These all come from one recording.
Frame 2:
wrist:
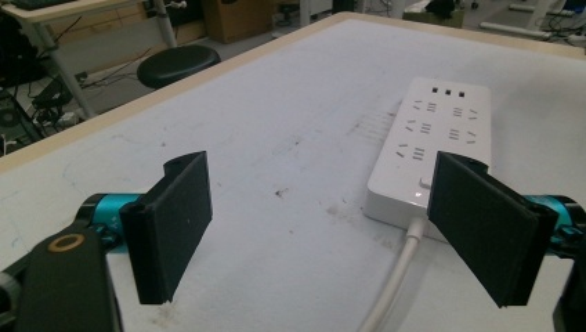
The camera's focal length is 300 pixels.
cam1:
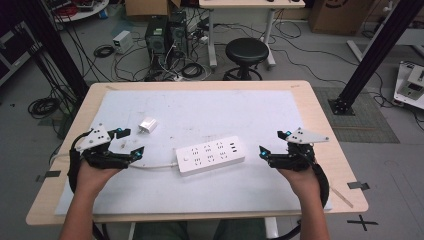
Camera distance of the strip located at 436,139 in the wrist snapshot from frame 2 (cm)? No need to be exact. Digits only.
27
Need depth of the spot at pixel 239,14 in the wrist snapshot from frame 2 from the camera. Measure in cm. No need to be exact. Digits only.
243
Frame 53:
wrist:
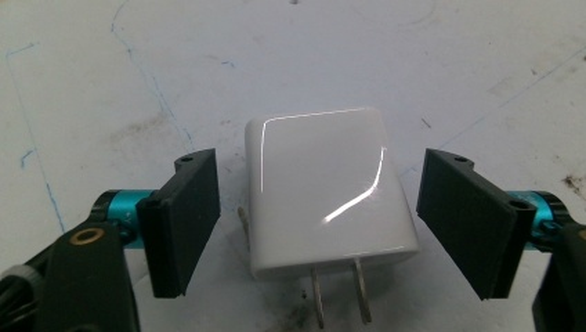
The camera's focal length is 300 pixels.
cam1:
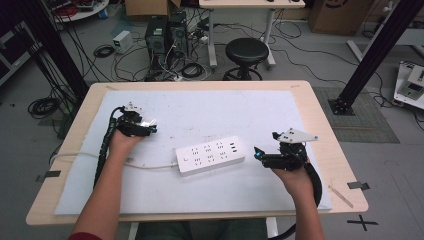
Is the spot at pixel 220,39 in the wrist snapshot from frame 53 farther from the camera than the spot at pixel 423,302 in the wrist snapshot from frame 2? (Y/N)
N
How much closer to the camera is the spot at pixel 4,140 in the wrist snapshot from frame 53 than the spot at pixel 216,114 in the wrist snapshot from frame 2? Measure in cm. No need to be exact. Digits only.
25
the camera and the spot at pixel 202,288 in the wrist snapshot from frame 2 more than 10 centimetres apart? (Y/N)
Y
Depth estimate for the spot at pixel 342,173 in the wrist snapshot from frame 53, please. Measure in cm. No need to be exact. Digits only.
9
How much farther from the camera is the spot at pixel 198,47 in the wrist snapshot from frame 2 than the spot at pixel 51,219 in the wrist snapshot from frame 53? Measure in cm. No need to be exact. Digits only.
109
